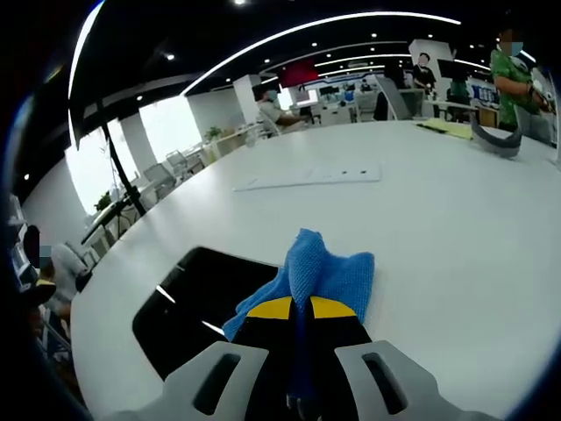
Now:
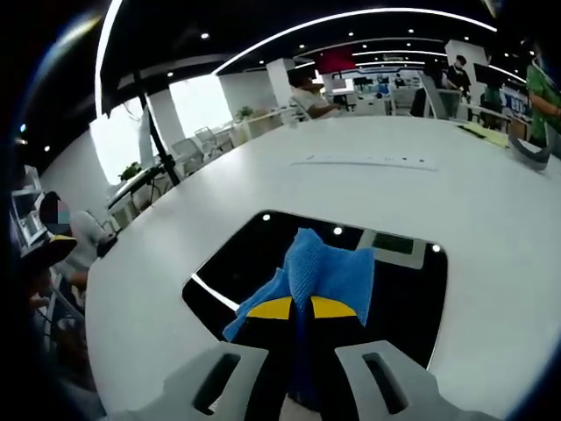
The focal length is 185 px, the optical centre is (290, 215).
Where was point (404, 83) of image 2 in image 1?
[370, 88]
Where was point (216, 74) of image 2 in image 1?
[185, 94]
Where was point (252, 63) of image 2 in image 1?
[219, 81]
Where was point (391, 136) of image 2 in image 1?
[340, 147]
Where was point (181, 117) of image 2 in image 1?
[152, 142]
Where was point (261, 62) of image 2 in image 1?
[228, 80]
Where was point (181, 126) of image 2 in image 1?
[152, 151]
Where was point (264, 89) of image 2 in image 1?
[231, 107]
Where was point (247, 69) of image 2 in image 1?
[214, 88]
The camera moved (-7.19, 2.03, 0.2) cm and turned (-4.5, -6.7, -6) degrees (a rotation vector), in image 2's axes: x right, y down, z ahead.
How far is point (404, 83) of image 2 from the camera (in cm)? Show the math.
In image 1: (370, 88)
Lens distortion: too large to triangulate
Estimated depth ≈ 405.4 cm
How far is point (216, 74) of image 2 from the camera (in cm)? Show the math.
In image 1: (185, 94)
Lens distortion: too large to triangulate
Estimated depth ≈ 386.3 cm
